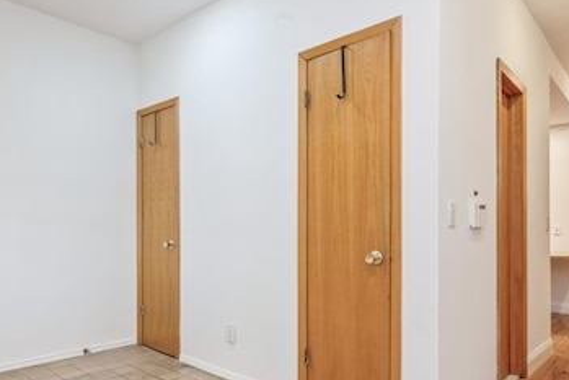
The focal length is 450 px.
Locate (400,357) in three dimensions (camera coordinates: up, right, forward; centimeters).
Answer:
(-86, 58, 227)

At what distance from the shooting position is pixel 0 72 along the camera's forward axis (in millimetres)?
3346

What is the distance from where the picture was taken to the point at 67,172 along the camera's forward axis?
3687 mm

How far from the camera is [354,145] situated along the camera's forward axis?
8.38 feet

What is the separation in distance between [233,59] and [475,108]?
162 cm

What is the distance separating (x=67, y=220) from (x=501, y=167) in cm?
341

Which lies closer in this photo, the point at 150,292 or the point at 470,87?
the point at 470,87

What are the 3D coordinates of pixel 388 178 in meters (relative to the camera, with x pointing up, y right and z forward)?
(0.05, 0.53, 2.40)

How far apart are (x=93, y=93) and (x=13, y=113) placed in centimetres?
71

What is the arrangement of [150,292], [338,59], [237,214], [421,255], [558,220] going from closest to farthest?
[421,255] → [338,59] → [237,214] → [150,292] → [558,220]

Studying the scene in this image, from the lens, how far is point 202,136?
137 inches

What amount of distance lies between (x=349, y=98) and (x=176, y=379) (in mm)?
2239

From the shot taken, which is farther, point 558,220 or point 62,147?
point 558,220

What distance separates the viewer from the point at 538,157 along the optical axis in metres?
3.97

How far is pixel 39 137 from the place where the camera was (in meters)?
3.53

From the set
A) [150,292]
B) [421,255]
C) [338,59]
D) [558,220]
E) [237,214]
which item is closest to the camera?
[421,255]

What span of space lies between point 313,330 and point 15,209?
2.47 metres

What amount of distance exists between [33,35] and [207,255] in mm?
2243

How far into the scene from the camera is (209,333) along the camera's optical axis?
330cm

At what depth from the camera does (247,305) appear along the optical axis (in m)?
3.06

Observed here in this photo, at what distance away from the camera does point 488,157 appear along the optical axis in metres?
2.85

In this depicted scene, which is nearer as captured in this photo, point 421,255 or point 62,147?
point 421,255

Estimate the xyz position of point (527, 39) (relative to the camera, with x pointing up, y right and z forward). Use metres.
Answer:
(1.11, 1.81, 3.70)
